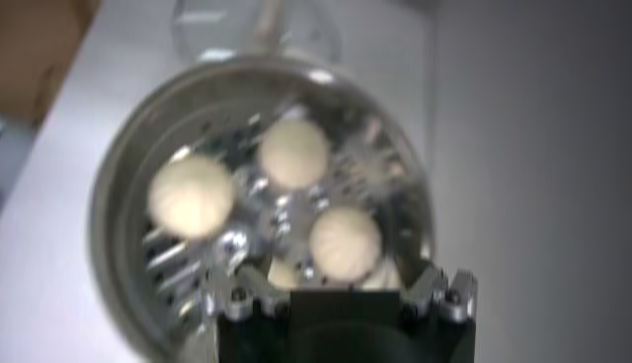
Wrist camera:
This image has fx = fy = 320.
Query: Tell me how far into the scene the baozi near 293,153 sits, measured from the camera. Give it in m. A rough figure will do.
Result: Around 0.33 m.
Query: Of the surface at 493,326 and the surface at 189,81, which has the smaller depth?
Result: That's the surface at 189,81.
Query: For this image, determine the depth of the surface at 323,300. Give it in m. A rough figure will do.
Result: Its depth is about 0.16 m.
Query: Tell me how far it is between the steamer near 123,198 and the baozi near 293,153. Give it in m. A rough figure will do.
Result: roughly 0.16 m
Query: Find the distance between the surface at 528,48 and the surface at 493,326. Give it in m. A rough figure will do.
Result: I'd say 0.41 m.
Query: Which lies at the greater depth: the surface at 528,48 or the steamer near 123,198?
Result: The surface at 528,48.
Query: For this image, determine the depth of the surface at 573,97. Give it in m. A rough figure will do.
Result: The surface at 573,97 sits about 0.43 m away.
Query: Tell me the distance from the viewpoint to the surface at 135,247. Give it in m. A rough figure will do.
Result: Depth: 0.28 m.
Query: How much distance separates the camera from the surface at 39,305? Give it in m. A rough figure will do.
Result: About 0.37 m.
